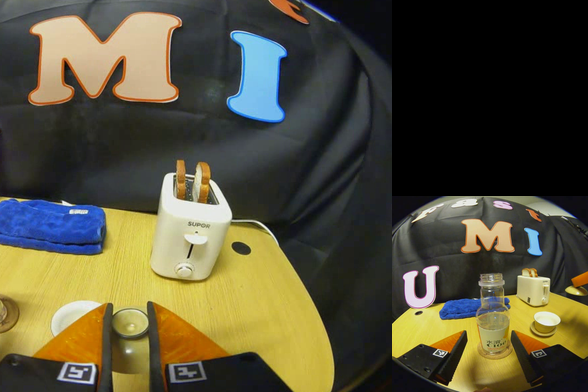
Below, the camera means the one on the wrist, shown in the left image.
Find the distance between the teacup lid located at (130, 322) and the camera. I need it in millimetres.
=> 114 mm.
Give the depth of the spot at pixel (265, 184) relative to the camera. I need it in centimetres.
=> 60.8 cm.
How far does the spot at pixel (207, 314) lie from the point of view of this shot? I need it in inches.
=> 12.9 in.
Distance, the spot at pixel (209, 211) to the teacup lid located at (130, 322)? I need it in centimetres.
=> 26.3 cm.
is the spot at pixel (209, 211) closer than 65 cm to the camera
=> Yes.
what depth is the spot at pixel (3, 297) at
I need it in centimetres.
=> 21.2 cm.
